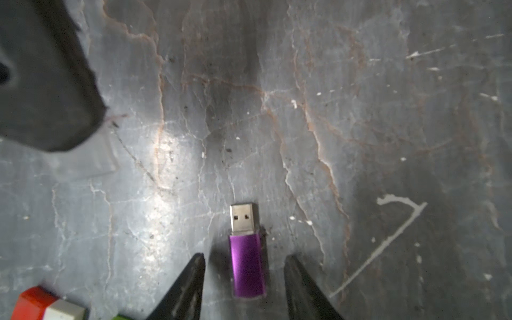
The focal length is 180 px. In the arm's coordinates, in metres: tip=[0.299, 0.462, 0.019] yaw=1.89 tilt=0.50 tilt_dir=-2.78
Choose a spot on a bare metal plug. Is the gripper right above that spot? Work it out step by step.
Bare metal plug: at (243, 219)
Spot straight below the gripper: (247, 262)
Gap right in the image ≈ -0.003 m
Gap up in the image ≈ 0.021 m
Image right, in the arm's axes = (cos(yaw), sin(yaw)) = (cos(1.89), sin(1.89)) = (-0.314, 0.949)
Image up, in the arm's axes = (-sin(yaw), cos(yaw)) = (-0.949, -0.314)
Move = gap right × image right + gap up × image up = -0.003 × (-0.314, 0.949) + 0.021 × (-0.949, -0.314) = (-0.019, -0.009) m
New position = tip + move = (0.299, 0.462) + (-0.019, -0.009) = (0.280, 0.453) m
Length of the move = √((-0.019)² + (-0.009)²) = 0.021 m
Lined up (within 0.02 m)? 0.021 ≥ 0.02, so no
